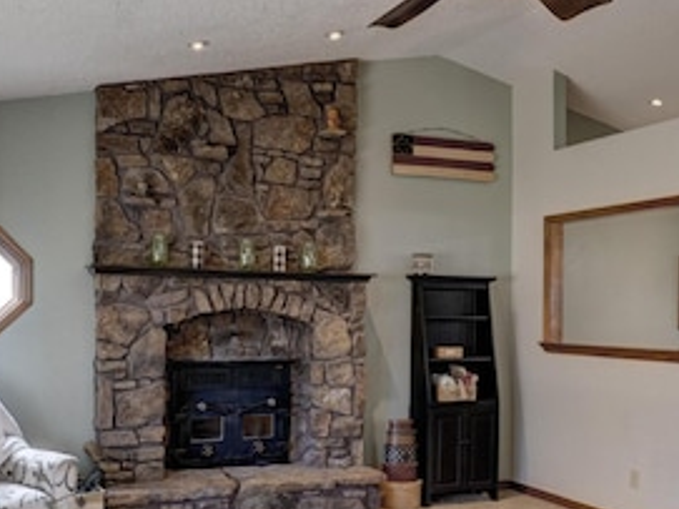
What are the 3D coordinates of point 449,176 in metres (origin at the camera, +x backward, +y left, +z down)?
(-5.95, -0.83, -0.58)

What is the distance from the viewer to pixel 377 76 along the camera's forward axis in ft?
19.1

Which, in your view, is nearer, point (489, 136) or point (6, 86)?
point (6, 86)

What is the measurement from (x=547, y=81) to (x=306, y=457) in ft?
10.6

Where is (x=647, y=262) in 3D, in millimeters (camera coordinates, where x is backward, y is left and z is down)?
(-6520, -2557, 76)

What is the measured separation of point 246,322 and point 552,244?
231cm

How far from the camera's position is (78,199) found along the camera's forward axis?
4.92m

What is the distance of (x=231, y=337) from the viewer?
5.35 meters

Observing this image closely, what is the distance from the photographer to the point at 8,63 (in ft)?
13.3

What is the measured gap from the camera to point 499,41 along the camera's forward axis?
18.3 ft

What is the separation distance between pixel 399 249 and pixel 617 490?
223 cm

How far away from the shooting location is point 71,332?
4848 mm

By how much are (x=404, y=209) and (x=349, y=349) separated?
117cm

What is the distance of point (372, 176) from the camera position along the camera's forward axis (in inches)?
227

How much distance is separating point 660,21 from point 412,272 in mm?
2277

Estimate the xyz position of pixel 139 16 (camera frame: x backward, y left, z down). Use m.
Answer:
(-3.77, 0.96, -1.12)

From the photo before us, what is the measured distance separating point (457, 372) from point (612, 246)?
175 centimetres

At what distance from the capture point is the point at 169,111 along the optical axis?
16.8ft

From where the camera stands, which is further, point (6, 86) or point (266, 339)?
point (266, 339)

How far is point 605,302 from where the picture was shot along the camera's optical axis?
6352mm

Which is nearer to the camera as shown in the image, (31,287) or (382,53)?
(31,287)
